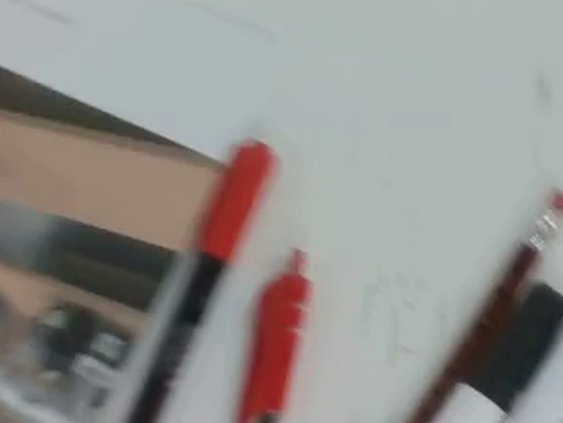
The picture puts pixel <198, 56> at a depth of 0.396 m.
The straight-line distance between pixel <198, 56> and pixel <331, 6> is 0.048 m.
distance from pixel <37, 72> to pixel <387, 4> is roughly 0.125 m
Pixel <387, 4> lies at roughly 0.389 m from the camera.
Pixel <37, 72> is at a depth of 0.411 m.
